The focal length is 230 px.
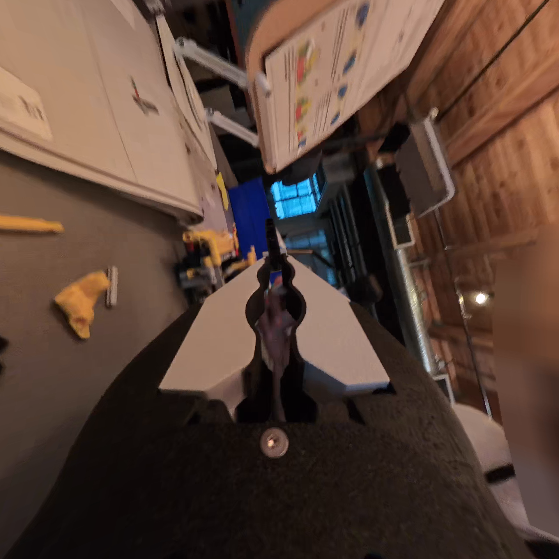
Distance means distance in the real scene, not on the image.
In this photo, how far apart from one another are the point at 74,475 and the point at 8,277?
0.260 feet

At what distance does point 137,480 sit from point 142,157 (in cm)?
19.8

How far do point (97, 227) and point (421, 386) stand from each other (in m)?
0.171

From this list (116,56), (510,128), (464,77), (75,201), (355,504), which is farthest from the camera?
(464,77)

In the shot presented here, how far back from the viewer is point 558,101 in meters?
2.037

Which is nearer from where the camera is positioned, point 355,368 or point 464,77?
point 355,368

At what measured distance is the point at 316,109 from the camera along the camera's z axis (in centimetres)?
47.9

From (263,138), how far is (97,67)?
13.30 inches

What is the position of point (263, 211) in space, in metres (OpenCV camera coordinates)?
(-0.045, -0.189, 0.652)

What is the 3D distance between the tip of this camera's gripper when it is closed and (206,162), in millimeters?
409

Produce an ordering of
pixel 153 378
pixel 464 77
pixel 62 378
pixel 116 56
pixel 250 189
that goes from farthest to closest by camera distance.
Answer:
pixel 464 77 > pixel 250 189 > pixel 116 56 > pixel 62 378 > pixel 153 378

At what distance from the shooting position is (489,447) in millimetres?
323

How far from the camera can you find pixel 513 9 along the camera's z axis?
2200mm

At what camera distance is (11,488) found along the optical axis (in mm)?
74

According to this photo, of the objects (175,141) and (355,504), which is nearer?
(355,504)

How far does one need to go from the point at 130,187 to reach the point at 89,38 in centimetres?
10.4

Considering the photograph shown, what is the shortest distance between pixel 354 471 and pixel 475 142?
3840 mm

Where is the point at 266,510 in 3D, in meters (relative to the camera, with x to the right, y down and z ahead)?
(-0.002, 0.040, 0.041)

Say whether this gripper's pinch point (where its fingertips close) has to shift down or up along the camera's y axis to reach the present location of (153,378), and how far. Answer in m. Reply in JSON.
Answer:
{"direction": "down", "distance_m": 0.042}

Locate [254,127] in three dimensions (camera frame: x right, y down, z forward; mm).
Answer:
(-272, -1638, 2530)

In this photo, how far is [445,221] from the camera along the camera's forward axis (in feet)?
11.805

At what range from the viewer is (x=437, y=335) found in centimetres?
394.6

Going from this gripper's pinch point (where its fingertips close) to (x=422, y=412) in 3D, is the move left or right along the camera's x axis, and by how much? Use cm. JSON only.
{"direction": "right", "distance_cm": 3.6}

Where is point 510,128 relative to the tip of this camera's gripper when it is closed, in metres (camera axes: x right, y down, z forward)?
(2.420, -1.568, 2.301)

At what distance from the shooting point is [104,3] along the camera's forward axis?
17.5 centimetres

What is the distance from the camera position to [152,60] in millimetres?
229

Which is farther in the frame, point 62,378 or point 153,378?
point 62,378
